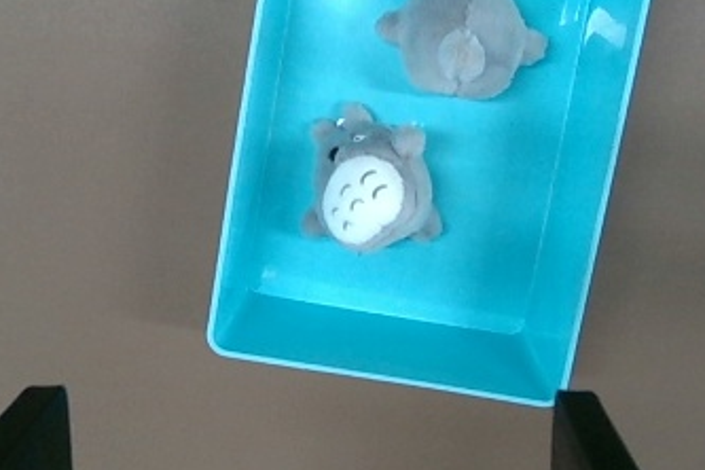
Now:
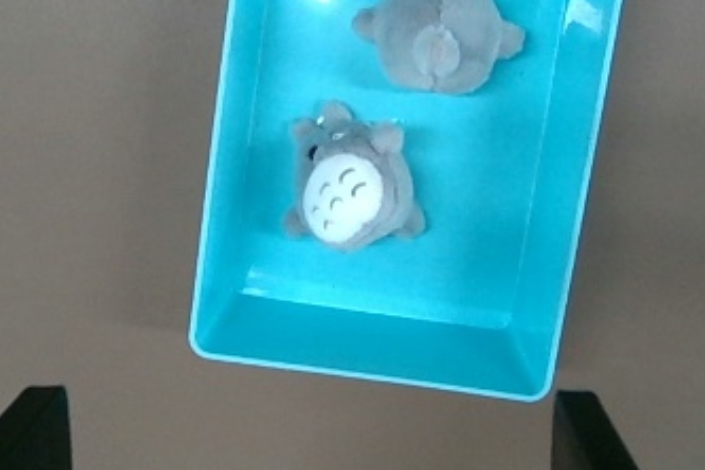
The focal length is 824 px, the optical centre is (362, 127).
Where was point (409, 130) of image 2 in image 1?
[430, 134]
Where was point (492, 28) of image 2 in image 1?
[515, 35]
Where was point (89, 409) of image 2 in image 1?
[100, 407]
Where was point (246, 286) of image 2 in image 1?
[261, 286]
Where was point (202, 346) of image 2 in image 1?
[219, 344]
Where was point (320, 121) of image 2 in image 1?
[341, 123]
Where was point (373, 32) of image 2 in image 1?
[397, 36]
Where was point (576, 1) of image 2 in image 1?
[598, 10]
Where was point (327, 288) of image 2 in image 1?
[342, 289]
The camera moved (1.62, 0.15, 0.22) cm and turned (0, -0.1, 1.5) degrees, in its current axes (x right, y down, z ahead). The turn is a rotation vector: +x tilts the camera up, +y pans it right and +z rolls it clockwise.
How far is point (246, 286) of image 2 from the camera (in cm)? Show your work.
Match in image 1: (261, 286)
Lens distortion: small
With the camera's turn undone = (261, 286) rotated by (0, 0.1, -1.5) degrees = (267, 289)
Disparity in x = 267 - 246 = 21 px
Pixels from centre = 267 - 362 = -95 px
Depth = (focal length · move right - pixels from centre · move ahead) / disparity = (824 · 1.62 - (-95) · 0.22) / 21 = (1334.88 - (-20.9)) / 21 = 1355.78 / 21 = 64.6 cm
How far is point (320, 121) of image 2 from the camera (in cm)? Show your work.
Match in image 1: (341, 123)
Lens distortion: small
With the camera's turn undone = (341, 123) rotated by (0, 0.1, -1.5) degrees = (342, 124)
Disparity in x = 342 - 320 = 22 px
Pixels from centre = 342 - 362 = -20 px
Depth = (focal length · move right - pixels from centre · move ahead) / disparity = (824 · 1.62 - (-20) · 0.22) / 22 = (1334.88 - (-4.4)) / 22 = 1339.28 / 22 = 60.9 cm
